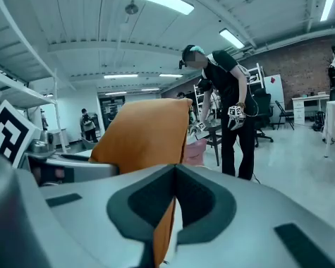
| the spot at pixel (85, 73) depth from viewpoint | 290 centimetres |
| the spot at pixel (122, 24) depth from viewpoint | 112 centimetres |
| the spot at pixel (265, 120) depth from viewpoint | 155 centimetres |
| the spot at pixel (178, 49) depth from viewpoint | 258 centimetres |
